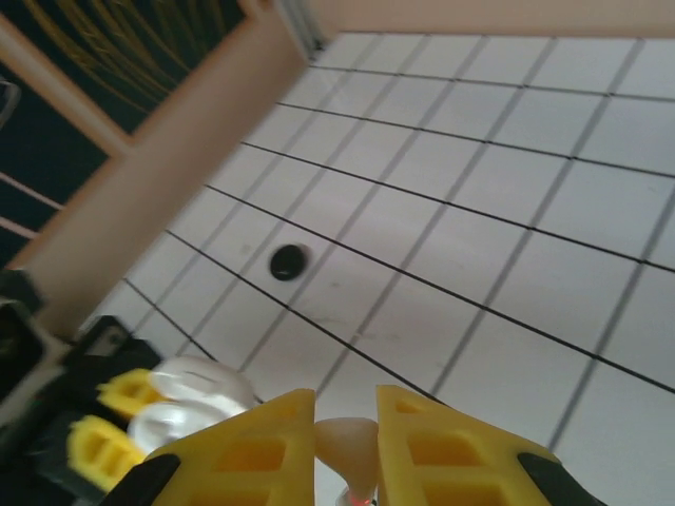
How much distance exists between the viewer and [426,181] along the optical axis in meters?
0.516

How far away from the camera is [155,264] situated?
2.120 ft

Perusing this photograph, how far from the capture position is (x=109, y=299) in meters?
0.645

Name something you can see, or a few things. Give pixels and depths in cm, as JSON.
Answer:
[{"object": "white earbud", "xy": [346, 451], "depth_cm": 9.2}]

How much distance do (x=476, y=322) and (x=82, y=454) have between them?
33.1 cm

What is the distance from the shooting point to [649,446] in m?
0.299

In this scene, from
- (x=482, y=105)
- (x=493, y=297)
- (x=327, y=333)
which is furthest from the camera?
(x=482, y=105)

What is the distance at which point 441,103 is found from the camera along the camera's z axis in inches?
22.84

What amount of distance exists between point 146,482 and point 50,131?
68.7 centimetres

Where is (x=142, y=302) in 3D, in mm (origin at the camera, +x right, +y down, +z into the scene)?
(-286, 66, 611)

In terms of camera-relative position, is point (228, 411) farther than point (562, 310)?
No

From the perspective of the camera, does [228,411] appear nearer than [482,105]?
Yes

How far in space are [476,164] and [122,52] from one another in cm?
54.4

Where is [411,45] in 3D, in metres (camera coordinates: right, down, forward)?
(0.123, -0.349, 0.683)

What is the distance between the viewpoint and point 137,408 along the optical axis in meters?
0.178

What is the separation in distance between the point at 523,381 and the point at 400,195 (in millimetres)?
260

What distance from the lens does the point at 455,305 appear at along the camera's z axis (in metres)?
0.415

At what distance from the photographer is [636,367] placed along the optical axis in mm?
327
